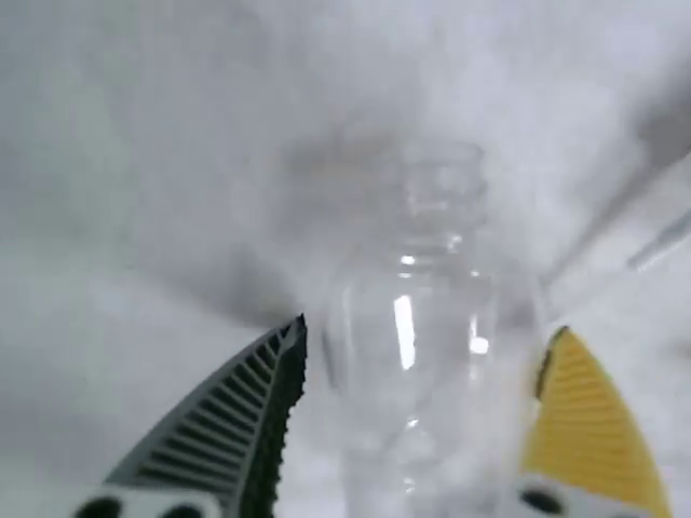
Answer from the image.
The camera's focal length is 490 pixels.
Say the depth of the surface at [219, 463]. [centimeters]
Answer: 8.3
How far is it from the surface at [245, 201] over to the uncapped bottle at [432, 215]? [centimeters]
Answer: 4.3
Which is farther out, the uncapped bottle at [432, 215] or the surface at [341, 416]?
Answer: surface at [341, 416]
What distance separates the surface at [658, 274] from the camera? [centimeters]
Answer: 11.8
